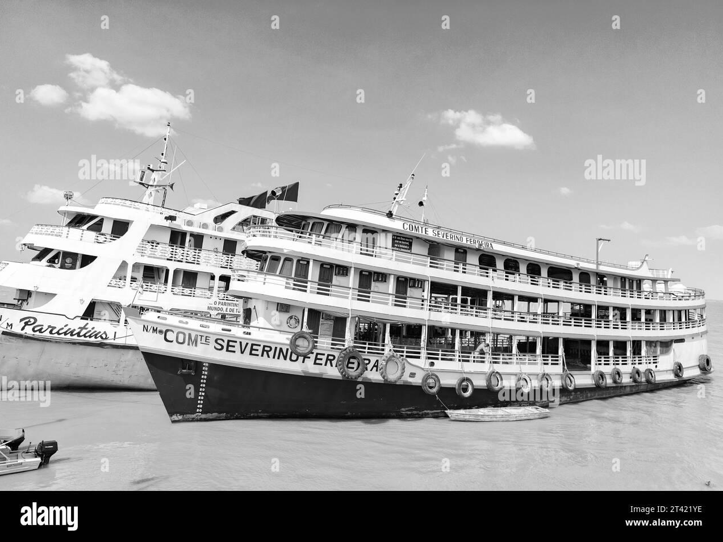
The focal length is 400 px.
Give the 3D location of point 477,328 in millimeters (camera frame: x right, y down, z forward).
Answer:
(4377, 2157, 14910)

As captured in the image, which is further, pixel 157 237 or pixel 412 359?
pixel 157 237

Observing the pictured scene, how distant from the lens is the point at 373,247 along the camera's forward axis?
45.8ft

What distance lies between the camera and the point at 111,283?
1780 cm

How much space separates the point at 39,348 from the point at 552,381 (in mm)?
20626

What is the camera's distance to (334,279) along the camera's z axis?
536 inches

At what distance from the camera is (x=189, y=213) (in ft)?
69.1

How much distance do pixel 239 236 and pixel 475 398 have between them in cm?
1448

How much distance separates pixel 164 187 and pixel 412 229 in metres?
14.2

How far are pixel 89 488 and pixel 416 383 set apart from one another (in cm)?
921

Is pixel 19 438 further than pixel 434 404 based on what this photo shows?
No

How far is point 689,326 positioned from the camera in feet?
74.1

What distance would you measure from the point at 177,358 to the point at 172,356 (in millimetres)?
141

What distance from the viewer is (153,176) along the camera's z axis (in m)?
21.2

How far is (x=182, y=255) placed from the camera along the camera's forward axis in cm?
1998

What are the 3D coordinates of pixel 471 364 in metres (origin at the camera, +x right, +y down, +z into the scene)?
(4.01, 3.43, 14.51)

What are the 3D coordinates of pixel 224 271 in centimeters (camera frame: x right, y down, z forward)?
(-710, 3, 2046)

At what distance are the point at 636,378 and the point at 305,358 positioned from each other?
1688 cm

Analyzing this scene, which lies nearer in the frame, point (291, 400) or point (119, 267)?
point (291, 400)

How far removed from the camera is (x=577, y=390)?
17617mm

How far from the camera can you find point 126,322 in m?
17.2
